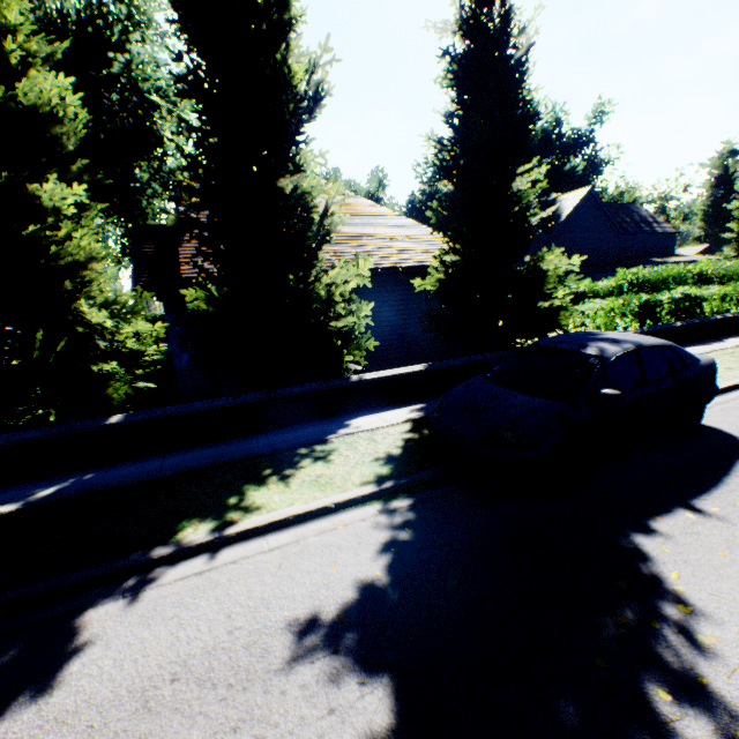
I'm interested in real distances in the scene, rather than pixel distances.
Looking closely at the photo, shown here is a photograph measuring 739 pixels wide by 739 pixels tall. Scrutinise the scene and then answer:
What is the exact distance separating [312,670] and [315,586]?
0.81 m

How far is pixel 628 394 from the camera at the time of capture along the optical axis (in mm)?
5047

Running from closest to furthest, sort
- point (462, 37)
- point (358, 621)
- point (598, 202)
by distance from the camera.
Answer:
1. point (358, 621)
2. point (462, 37)
3. point (598, 202)

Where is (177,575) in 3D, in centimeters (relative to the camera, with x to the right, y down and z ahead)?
(-195, 209, 375)

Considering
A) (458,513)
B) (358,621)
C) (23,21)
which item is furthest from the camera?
(23,21)

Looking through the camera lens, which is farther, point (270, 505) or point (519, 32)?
point (519, 32)

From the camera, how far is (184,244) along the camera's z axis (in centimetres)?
1101

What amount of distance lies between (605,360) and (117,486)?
7.30 m

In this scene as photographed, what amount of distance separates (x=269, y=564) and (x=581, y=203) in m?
43.8

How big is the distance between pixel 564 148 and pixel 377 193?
3112cm

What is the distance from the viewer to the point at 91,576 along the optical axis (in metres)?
3.70

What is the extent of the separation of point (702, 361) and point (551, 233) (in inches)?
1342

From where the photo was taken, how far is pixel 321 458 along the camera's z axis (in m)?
5.93

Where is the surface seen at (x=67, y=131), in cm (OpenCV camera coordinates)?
(-542, -428, 664)

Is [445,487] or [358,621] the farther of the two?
[445,487]

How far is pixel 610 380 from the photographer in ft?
16.4

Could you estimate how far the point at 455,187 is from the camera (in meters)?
10.6

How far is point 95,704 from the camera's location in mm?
2551

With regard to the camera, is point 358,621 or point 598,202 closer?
point 358,621

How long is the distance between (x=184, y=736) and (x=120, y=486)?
4181 mm

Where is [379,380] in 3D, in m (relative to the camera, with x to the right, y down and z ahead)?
(0.23, 0.25, 8.50)

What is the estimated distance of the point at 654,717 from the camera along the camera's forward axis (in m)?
2.20

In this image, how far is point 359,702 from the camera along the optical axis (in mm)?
2422
